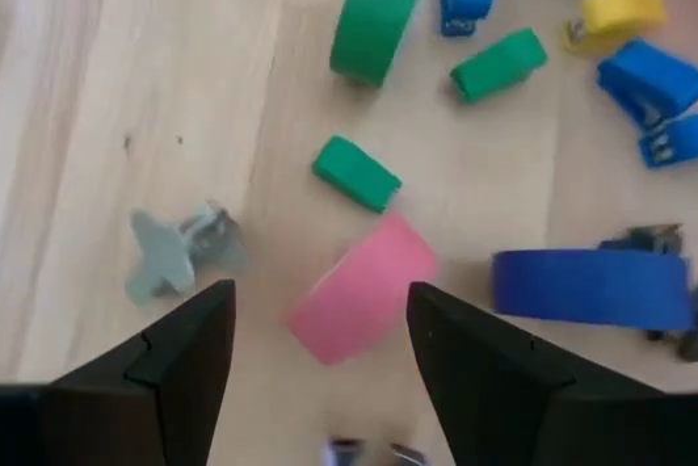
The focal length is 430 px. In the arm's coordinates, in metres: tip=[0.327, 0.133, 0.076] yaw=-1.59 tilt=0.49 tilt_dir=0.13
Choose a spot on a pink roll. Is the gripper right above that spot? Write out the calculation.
Pink roll: pixel (350, 310)
Spot straight below the gripper: (327, 297)
Gap right in the picture ≈ 0.008 m
Gap up in the picture ≈ -0.004 m
Picture right, in the arm's axes = (cos(yaw), sin(yaw)) = (cos(-1.59), sin(-1.59)) = (-0.019, -1.000)
Picture up, in the arm's axes = (-sin(yaw), cos(yaw)) = (1.000, -0.019)
Move = gap right × picture right + gap up × picture up = 0.008 × (-0.019, -1.000) + (-0.004) × (1.000, -0.019) = (-0.004, -0.008) m
New position = tip + move = (0.327, 0.133) + (-0.004, -0.008) = (0.323, 0.125) m
Distance to move = √((-0.004)² + (-0.008)²) = 0.009 m
Lined up (within 0.02 m)? 0.009 < 0.02, so yes
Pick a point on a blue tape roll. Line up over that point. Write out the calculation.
Blue tape roll: pixel (587, 286)
Spot straight below the gripper: (327, 297)
Gap right in the picture ≈ 0.085 m
Gap up in the picture ≈ 0.004 m
Picture right, in the arm's axes = (cos(yaw), sin(yaw)) = (cos(-1.59), sin(-1.59)) = (-0.019, -1.000)
Picture up, in the arm's axes = (-sin(yaw), cos(yaw)) = (1.000, -0.019)
Move = gap right × picture right + gap up × picture up = 0.085 × (-0.019, -1.000) + 0.004 × (1.000, -0.019) = (0.002, -0.085) m
New position = tip + move = (0.327, 0.133) + (0.002, -0.085) = (0.329, 0.048) m
Distance to move = √(0.002² + (-0.085)²) = 0.085 m
Lined up before moving (within 0.02 m)? 0.085 ≥ 0.02, so no
